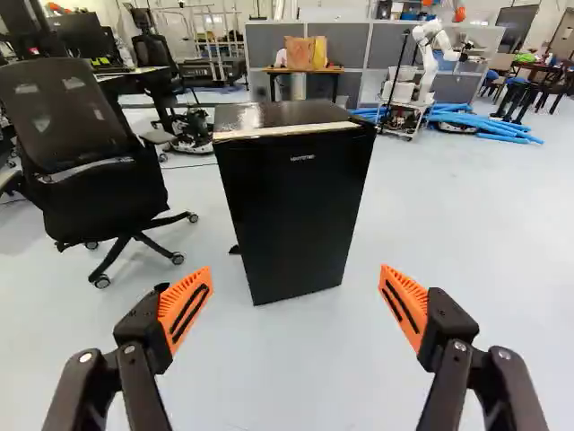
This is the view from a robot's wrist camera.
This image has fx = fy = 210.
the black office chair at (90, 149)/the small table at (305, 70) closer to camera - The black office chair.
the spot at (208, 138) / the black fridge at (296, 211) distance - 2.17 m.
the small table at (305, 70) / the black office chair at (90, 149) distance - 2.41 m.
